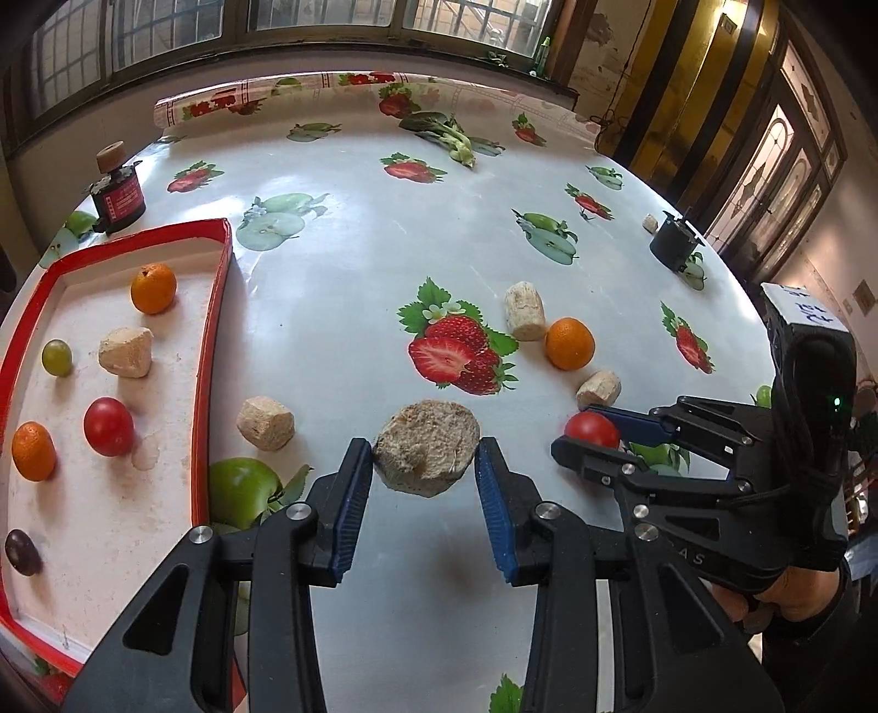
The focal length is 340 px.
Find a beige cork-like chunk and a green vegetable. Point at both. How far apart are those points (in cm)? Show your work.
Beige cork-like chunk: at (426, 446), depth: about 10.9 cm
Green vegetable: at (450, 137), depth: about 39.7 cm
Difference across the image: about 33.9 cm
Depth difference = 39.7 - 10.9 = 28.8 cm
Total distance = sqrt(difference across the image^2 + depth difference^2) = sqrt(33.9^2 + 28.8^2) = 44.5 cm
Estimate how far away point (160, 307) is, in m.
0.173
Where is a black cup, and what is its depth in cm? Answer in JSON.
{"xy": [674, 245], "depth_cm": 33.8}
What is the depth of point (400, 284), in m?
0.233
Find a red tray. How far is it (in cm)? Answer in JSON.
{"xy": [212, 329], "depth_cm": 16.1}
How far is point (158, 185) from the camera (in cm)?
27.7
